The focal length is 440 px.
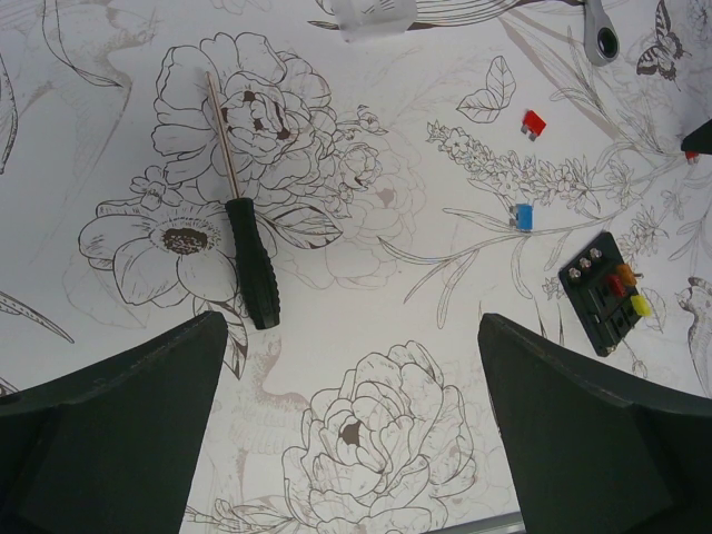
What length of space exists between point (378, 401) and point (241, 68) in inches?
8.71

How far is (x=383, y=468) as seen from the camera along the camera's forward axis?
0.924 ft

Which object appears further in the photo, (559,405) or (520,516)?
(520,516)

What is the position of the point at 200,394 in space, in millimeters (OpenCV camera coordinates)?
(-46, 37, 127)

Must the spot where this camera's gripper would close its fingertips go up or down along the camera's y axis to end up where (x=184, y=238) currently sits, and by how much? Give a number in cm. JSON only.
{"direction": "up", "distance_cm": 3.4}

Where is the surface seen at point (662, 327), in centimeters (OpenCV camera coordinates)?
(28.6, 5.5, 40.3)

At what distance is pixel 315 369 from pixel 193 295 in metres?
0.09

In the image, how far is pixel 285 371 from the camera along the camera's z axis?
0.848 feet

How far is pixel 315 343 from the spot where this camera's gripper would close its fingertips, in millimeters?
122

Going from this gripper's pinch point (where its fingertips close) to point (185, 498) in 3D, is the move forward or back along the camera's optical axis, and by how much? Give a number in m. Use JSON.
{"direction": "back", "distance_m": 0.033}

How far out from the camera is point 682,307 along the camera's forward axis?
0.42 metres

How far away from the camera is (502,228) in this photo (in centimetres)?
32.9

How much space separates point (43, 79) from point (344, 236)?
177mm

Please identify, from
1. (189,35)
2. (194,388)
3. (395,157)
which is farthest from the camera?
(395,157)

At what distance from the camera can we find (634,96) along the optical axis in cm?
40.0

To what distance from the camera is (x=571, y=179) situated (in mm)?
362

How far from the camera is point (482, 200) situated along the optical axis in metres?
0.32

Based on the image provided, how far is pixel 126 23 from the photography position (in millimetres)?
231

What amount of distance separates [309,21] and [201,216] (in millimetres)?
142

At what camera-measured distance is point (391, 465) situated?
28.4 cm

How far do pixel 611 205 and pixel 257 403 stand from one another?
1.107 feet

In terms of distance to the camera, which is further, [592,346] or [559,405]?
[592,346]

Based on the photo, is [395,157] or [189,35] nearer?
[189,35]

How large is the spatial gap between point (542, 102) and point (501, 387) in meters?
0.30

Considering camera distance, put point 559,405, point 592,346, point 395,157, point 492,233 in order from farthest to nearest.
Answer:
point 592,346, point 492,233, point 395,157, point 559,405

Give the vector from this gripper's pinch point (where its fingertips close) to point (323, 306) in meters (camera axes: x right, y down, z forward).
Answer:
(-0.014, 0.006, 0.120)

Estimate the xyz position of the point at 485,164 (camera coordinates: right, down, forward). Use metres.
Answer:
(0.097, -0.078, 0.325)
